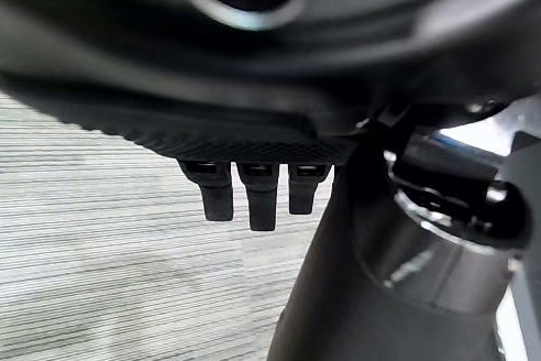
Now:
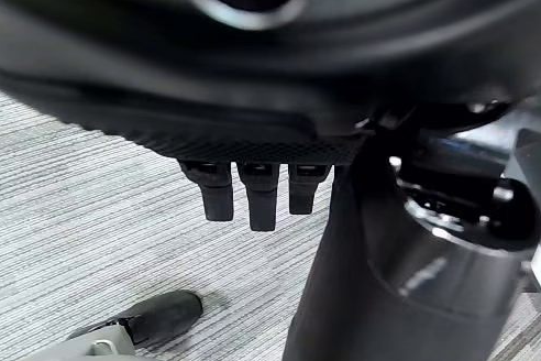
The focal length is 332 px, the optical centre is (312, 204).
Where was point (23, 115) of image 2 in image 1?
hidden
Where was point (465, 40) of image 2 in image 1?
on the gripper
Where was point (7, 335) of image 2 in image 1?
out of view
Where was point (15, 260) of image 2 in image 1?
out of view
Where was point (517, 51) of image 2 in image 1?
on the gripper
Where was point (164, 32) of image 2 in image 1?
on the gripper
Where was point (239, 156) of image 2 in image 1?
on the gripper
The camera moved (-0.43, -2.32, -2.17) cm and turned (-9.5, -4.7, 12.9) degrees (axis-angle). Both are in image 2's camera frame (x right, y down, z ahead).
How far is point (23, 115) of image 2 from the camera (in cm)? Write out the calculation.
Same point in image 1: hidden, so can't triangulate
Depth by eye: about 53.3 cm
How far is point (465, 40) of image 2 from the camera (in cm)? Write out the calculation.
Same point in image 1: it moves with the camera, so can't triangulate
Depth by eye: about 4.9 cm
